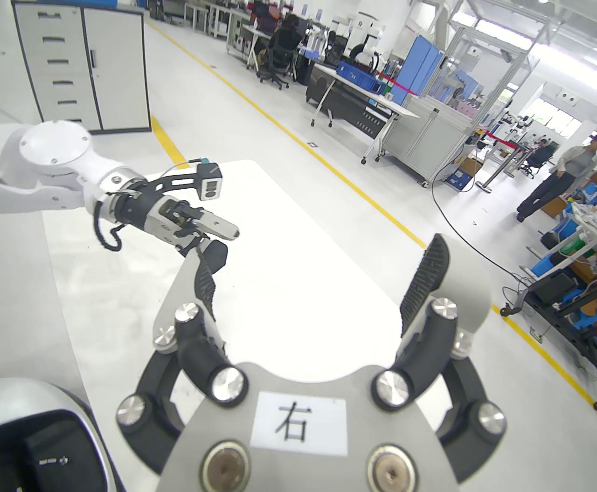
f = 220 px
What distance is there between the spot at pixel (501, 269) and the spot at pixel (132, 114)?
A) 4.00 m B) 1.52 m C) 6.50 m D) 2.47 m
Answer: A
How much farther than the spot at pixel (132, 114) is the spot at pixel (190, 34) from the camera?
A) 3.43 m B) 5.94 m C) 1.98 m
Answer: A
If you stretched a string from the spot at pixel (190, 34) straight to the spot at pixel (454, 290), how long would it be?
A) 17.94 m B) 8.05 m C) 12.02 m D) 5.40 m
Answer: B
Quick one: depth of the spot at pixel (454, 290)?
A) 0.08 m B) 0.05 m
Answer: A
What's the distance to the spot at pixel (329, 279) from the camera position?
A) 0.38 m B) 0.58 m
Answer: B
